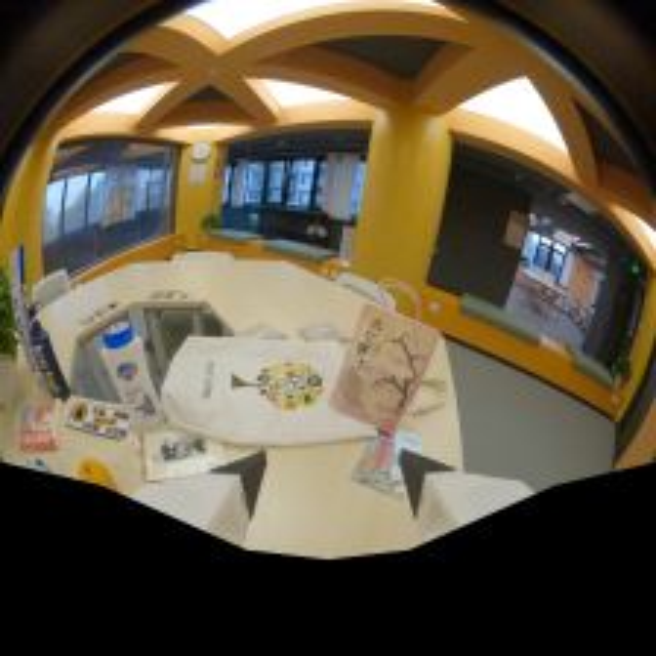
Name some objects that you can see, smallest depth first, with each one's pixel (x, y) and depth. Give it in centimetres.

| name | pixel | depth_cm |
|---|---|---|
| white bottle with blue cap | [124, 358] | 29.3 |
| colorful booklet | [168, 452] | 33.1 |
| colorful booklet | [379, 467] | 39.1 |
| pink paper gift bag | [388, 358] | 45.7 |
| white canvas tote bag | [215, 388] | 48.9 |
| white chair | [352, 282] | 129.5 |
| round wall clock | [200, 150] | 323.2 |
| green plant | [215, 221] | 395.1 |

